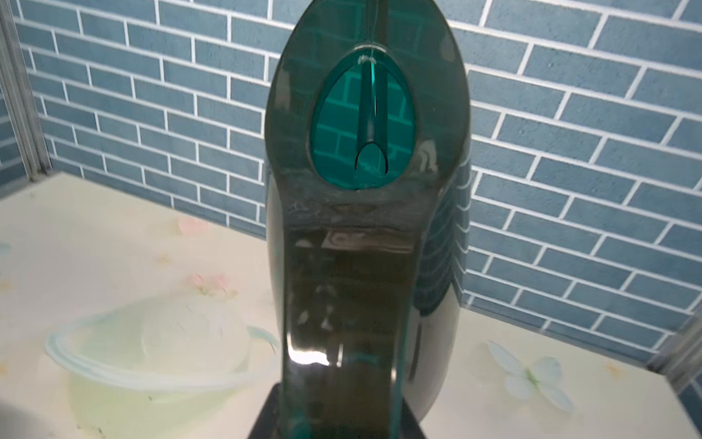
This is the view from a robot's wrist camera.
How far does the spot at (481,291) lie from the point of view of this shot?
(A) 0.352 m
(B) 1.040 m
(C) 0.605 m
(C) 0.605 m
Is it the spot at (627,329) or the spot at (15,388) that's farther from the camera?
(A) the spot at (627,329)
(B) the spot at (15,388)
(A) the spot at (627,329)
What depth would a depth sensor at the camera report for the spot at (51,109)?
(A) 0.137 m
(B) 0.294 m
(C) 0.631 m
(C) 0.631 m
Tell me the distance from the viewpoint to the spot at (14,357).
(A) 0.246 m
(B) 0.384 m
(B) 0.384 m
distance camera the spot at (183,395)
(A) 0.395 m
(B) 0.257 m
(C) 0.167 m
(A) 0.395 m
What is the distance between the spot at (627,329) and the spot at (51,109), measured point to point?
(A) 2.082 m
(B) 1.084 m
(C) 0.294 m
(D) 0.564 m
(B) 1.084 m
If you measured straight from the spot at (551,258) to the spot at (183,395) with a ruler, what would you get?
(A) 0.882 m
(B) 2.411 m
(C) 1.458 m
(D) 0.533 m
(D) 0.533 m
